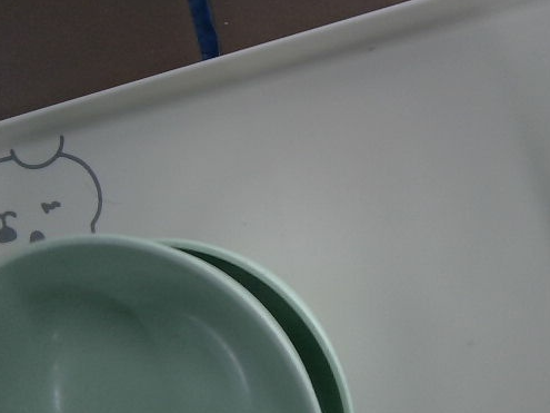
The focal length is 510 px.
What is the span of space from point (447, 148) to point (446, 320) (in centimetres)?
7.3

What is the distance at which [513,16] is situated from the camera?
0.696ft

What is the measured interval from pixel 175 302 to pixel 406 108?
0.126 meters

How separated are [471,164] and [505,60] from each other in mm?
46

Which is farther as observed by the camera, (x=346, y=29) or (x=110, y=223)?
(x=110, y=223)

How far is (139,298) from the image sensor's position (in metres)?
0.193

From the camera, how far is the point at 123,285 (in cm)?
19.0

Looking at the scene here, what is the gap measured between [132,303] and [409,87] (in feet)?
0.475

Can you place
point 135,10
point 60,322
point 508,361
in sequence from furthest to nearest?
1. point 135,10
2. point 508,361
3. point 60,322

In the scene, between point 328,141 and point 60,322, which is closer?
point 60,322

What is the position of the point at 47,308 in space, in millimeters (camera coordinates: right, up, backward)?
(-83, -37, -190)

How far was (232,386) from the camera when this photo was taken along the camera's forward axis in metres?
0.195

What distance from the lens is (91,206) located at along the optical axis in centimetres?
25.4

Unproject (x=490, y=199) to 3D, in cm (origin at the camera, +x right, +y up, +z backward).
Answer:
(9.1, 0.3, -21.6)

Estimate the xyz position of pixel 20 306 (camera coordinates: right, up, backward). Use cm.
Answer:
(-9.1, -3.6, -18.6)

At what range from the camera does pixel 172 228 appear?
0.246m

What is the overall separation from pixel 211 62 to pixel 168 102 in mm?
28

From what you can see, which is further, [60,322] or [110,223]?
[110,223]

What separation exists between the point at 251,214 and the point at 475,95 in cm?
11.1

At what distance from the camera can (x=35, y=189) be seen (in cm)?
26.1

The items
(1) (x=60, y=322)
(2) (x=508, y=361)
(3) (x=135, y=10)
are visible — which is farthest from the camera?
(3) (x=135, y=10)

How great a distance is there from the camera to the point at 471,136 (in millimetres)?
217

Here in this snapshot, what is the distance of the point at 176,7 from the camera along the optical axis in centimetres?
24.4
